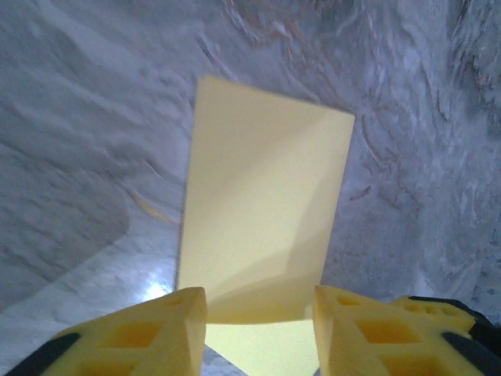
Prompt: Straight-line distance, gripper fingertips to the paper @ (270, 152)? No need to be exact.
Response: 0.07 m.

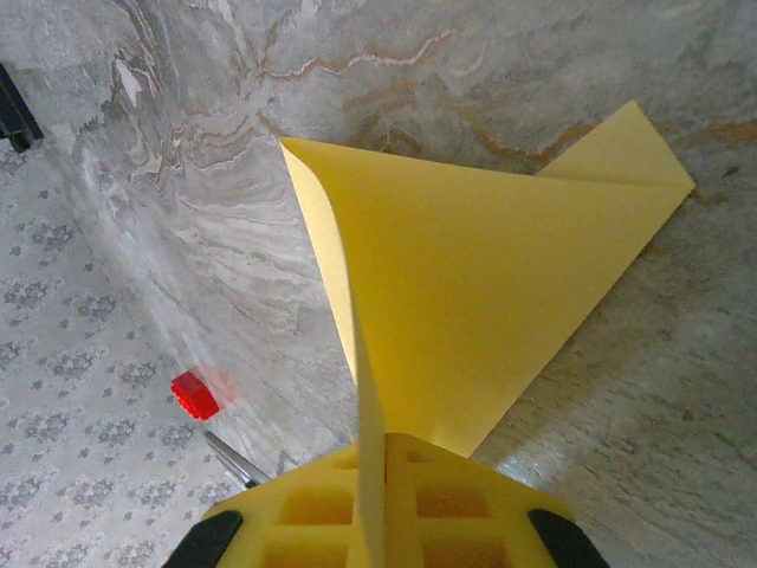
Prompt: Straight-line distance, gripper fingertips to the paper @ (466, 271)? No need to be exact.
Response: 0.04 m.

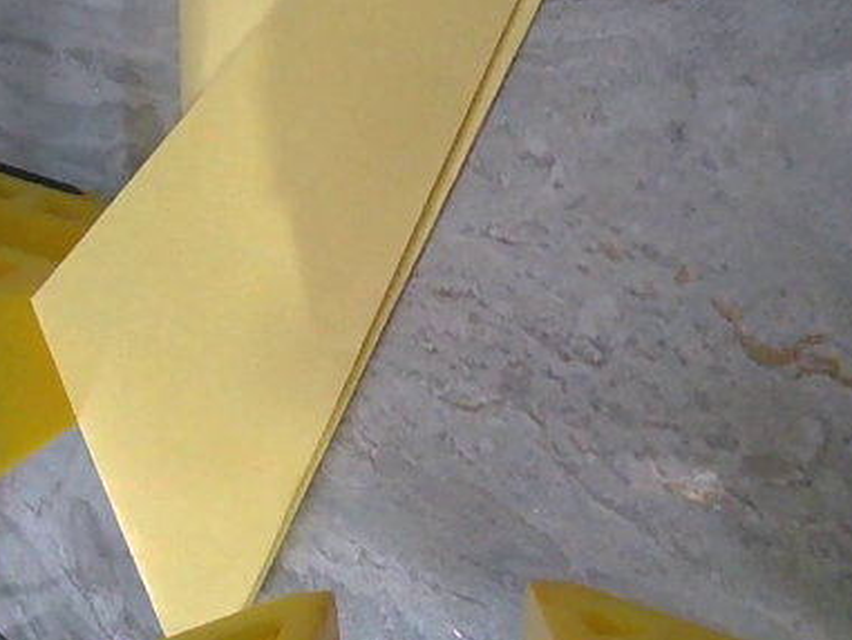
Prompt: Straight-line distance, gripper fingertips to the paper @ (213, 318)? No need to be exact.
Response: 0.07 m.

